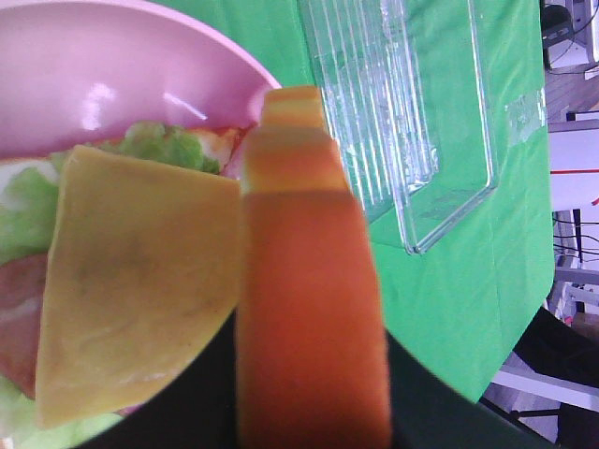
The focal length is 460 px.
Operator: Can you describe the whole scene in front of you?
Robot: A pink dish holding layered food sits on a bright green surface, with a clear slatted container nearby. A blurry orange-brown object is very close to the camera, in front of the dish. Dark furniture can be seen in the background beyond the edge of the green surface.
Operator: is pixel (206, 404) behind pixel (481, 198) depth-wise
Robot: nope
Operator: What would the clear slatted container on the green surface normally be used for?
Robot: Holding or storing things
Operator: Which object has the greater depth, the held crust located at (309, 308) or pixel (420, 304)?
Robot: pixel (420, 304)
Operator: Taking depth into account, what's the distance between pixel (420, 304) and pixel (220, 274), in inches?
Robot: 9.2in
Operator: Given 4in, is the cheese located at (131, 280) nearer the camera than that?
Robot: nope
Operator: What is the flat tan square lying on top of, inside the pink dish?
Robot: Leafy greens and other food
